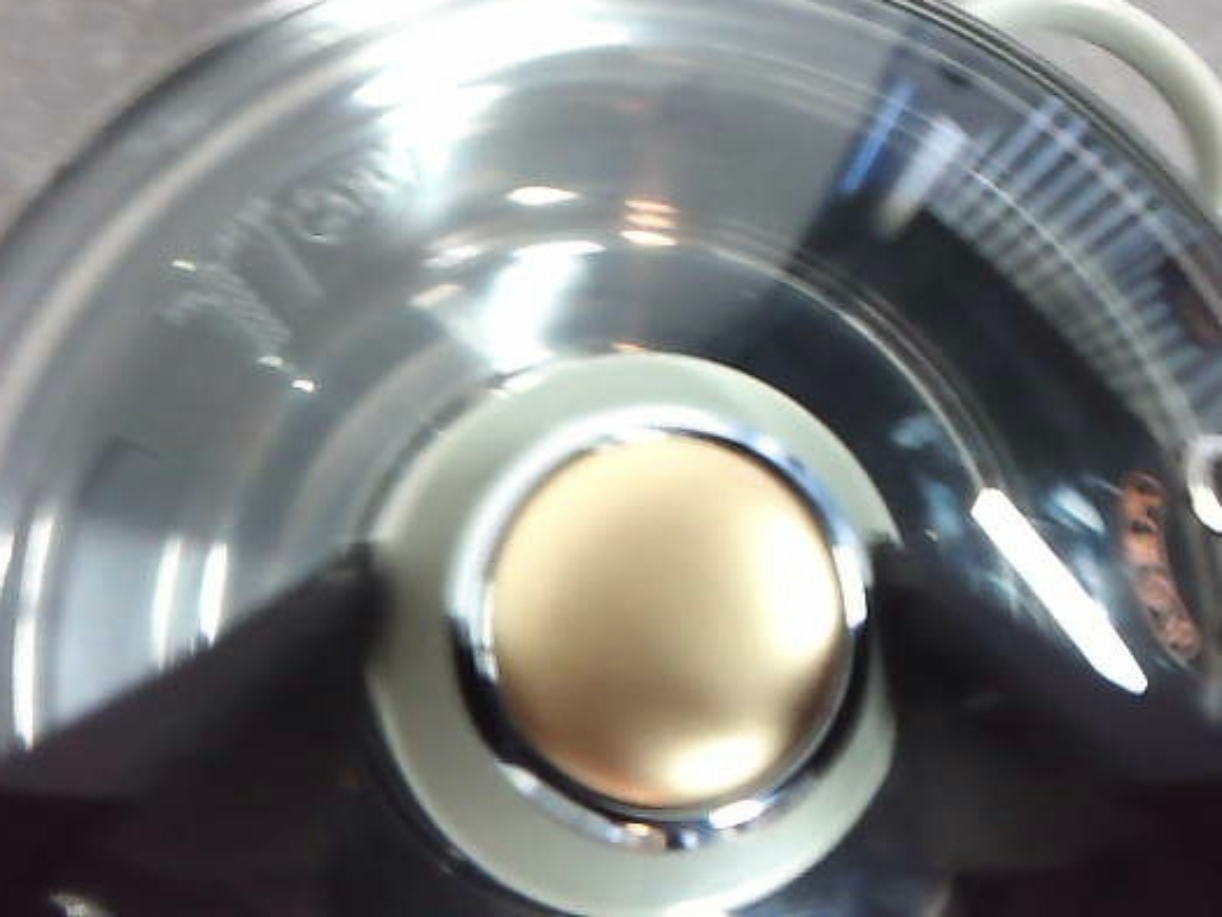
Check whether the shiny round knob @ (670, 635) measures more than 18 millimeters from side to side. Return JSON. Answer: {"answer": true}
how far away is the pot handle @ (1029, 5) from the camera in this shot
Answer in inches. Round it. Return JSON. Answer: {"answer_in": 9}
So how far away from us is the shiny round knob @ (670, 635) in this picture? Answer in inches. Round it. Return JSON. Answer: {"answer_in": 5}
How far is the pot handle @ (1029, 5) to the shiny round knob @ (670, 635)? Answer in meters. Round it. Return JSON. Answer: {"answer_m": 0.16}
